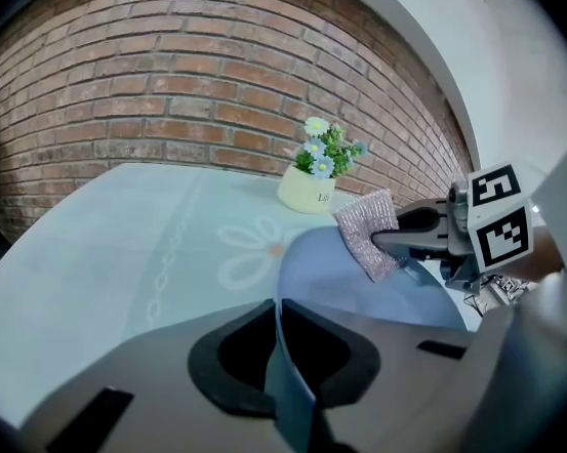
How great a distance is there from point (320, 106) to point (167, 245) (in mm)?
512

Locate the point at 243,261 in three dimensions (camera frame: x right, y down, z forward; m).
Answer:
(-0.041, 0.037, 0.156)

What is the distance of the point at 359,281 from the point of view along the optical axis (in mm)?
174

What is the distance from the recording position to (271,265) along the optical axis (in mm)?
162

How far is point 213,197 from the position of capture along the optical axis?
0.257m

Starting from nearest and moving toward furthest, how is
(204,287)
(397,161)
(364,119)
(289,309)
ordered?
1. (289,309)
2. (204,287)
3. (364,119)
4. (397,161)

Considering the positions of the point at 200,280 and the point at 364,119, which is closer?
the point at 200,280

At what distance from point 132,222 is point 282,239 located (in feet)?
0.652

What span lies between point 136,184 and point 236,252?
25.4cm

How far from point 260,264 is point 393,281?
0.183m

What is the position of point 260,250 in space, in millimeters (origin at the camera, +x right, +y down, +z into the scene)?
(-26, 28, 178)

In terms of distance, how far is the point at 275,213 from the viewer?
267mm

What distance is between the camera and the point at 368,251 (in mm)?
202

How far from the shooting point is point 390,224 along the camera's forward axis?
0.189m

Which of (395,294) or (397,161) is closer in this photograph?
(395,294)

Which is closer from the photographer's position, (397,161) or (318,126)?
(318,126)

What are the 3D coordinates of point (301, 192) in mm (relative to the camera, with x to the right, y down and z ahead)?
(35, -64, 285)

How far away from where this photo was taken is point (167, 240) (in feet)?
0.475

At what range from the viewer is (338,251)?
192 millimetres

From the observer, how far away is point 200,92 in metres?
0.280

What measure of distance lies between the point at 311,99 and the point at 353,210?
38.1 cm

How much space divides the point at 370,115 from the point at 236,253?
0.628 metres

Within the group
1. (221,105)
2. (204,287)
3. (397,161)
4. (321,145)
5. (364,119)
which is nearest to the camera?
(204,287)
